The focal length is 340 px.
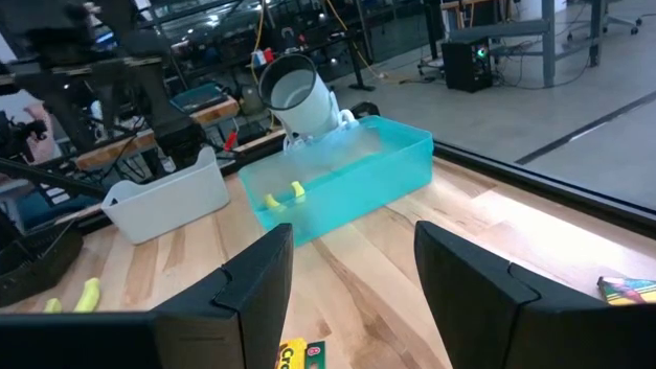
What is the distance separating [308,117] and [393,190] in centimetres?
22.2

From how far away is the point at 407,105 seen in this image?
3.649 m

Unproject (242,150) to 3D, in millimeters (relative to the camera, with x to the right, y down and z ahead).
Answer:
(-200, -81, 797)

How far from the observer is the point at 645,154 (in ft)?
5.763

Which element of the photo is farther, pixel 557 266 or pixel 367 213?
pixel 367 213

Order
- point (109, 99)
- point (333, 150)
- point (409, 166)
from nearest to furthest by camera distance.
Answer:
point (109, 99), point (409, 166), point (333, 150)

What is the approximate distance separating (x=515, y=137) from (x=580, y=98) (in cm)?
74.7

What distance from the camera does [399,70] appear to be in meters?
4.684

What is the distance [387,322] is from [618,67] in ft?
12.077

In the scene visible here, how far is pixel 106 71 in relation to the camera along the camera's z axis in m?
0.352

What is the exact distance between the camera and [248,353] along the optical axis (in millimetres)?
65

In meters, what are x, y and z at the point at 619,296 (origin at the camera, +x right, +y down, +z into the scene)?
(0.208, 0.080, 0.242)

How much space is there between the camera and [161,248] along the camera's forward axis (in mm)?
537

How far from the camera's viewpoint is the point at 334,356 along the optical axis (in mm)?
278

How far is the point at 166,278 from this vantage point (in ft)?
1.494

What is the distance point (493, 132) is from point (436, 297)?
270.5 centimetres

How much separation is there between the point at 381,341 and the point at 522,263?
14.5 centimetres

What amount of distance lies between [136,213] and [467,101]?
10.549ft

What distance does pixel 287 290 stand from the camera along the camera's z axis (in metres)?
0.096

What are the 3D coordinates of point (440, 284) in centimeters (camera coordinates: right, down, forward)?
(3.0, 2.7, 9.2)

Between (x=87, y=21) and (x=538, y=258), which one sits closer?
(x=538, y=258)

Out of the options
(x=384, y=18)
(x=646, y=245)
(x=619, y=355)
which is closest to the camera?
(x=619, y=355)

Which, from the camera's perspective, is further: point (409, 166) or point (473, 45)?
point (473, 45)
